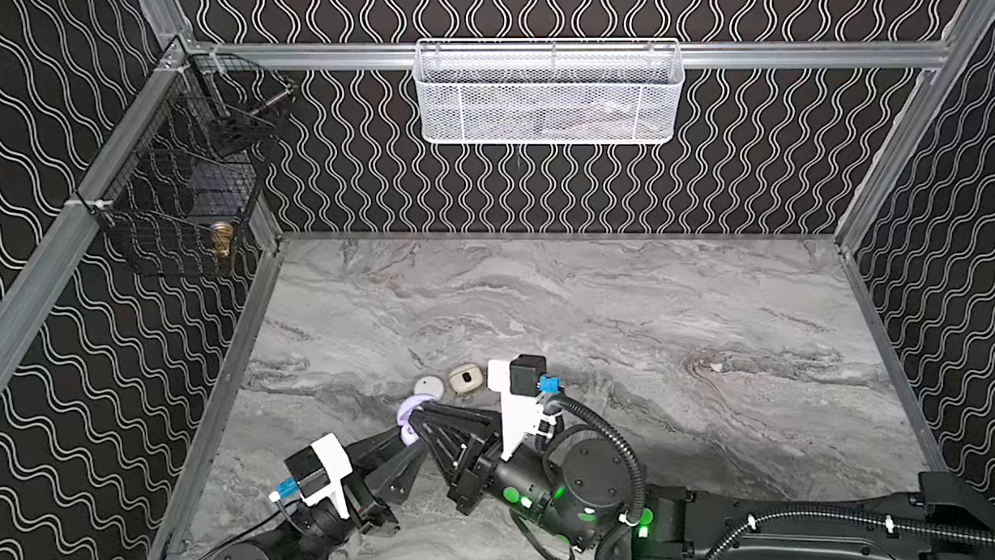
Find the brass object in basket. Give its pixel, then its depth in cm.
(221, 230), 83.7 cm
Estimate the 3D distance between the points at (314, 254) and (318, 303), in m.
0.13
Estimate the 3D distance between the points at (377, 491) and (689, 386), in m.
0.61
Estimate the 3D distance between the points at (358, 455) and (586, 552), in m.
0.24
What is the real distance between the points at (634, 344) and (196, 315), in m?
0.75
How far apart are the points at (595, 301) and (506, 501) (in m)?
0.63
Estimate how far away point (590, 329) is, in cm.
108.8
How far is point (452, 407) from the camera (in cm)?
60.0
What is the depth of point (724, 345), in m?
1.07
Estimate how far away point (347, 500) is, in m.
0.57
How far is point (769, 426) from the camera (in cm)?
96.8
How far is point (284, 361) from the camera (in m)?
1.04
